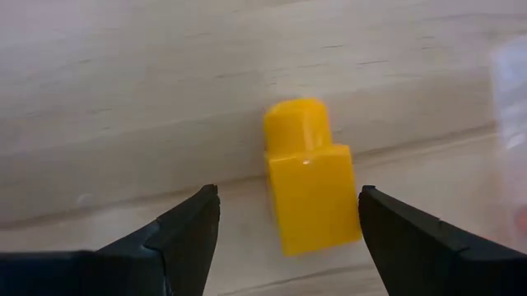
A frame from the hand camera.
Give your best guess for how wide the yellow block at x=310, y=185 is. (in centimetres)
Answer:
3.2 cm
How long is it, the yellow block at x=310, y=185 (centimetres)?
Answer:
6.0 cm
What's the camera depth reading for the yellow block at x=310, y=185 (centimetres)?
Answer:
10.0 cm
